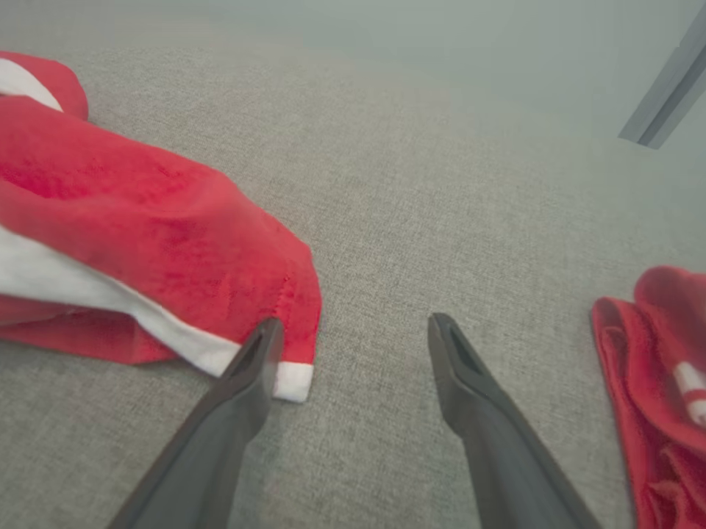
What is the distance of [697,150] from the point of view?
545mm

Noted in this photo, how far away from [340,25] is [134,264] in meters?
0.666

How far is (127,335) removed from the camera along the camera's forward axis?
107mm

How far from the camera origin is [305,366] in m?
0.110

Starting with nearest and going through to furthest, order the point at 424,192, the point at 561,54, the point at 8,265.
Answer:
the point at 8,265 → the point at 424,192 → the point at 561,54

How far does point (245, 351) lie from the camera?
8.9 cm

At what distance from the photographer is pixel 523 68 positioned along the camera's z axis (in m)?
0.567

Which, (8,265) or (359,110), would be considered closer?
(8,265)

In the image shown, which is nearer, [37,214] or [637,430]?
[37,214]

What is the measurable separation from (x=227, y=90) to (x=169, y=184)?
139 millimetres

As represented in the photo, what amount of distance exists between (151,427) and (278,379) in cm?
3.8

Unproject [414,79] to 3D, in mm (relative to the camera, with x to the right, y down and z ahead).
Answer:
(47, -143, 293)

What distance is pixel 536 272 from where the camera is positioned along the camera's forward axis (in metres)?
0.156

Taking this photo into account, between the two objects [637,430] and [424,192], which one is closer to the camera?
[637,430]

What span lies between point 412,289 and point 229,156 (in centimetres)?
11.3

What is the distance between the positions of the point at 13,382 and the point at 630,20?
2.297 feet

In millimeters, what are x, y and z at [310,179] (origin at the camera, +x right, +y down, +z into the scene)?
(-21, -40, 177)

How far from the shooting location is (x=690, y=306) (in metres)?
0.114

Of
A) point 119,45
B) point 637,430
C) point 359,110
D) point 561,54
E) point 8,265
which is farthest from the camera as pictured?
point 561,54

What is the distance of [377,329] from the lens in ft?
0.413

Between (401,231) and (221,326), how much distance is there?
89 millimetres

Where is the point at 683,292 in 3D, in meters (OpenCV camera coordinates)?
(0.107, 0.009, 0.115)

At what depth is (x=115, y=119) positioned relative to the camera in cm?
19.2
